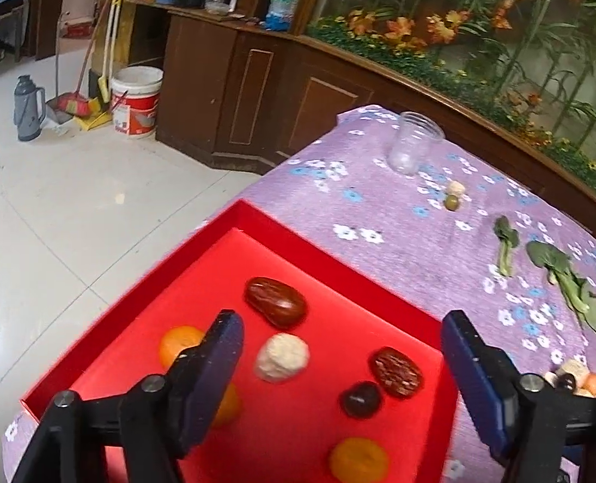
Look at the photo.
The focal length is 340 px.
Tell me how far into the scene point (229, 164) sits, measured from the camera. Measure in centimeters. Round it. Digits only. 164
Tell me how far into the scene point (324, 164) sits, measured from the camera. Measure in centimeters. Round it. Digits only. 44
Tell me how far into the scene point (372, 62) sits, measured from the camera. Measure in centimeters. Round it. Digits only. 121
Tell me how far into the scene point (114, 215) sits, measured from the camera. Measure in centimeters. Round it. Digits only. 126
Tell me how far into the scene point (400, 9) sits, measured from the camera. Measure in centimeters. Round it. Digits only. 107
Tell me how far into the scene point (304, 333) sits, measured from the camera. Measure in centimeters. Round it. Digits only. 25
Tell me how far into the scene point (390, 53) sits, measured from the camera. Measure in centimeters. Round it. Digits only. 118
